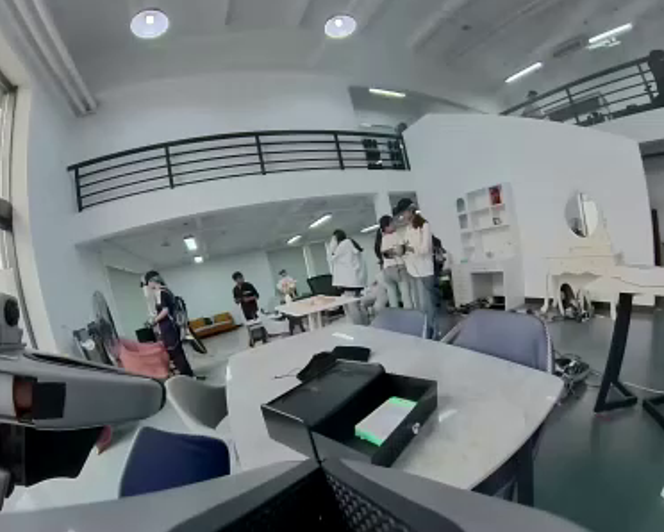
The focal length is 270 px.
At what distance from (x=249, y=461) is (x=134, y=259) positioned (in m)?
5.523

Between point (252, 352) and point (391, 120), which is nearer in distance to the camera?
point (252, 352)

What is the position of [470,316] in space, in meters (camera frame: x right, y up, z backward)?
(0.461, -0.154, -0.832)

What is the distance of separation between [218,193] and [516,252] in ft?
14.449

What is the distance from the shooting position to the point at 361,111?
17.086 ft

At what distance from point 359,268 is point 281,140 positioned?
2709 mm

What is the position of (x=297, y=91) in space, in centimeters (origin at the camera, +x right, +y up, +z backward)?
(-58.9, 311.4, -459.3)

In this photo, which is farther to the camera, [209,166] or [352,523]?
[209,166]

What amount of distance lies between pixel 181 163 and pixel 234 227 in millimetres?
1442

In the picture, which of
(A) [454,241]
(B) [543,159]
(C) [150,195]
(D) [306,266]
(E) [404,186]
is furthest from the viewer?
(D) [306,266]

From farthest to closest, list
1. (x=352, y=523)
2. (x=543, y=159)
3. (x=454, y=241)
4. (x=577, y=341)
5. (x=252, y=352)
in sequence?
(x=454, y=241), (x=543, y=159), (x=577, y=341), (x=252, y=352), (x=352, y=523)

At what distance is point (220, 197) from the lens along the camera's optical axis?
401.4 centimetres

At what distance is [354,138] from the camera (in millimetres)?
5051

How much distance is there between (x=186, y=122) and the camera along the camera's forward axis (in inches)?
153.14

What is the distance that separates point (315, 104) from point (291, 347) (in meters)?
4.859

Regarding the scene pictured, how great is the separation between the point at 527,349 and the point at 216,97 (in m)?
5.174

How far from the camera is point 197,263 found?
5308 millimetres

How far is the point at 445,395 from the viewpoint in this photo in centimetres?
50.3

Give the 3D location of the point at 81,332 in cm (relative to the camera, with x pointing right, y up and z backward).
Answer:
(-296.0, -62.2, -241.7)

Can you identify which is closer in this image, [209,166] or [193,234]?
[209,166]

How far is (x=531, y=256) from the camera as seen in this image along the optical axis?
3271 millimetres

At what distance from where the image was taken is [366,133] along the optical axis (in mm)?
5095

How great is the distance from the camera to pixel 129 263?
4421 mm
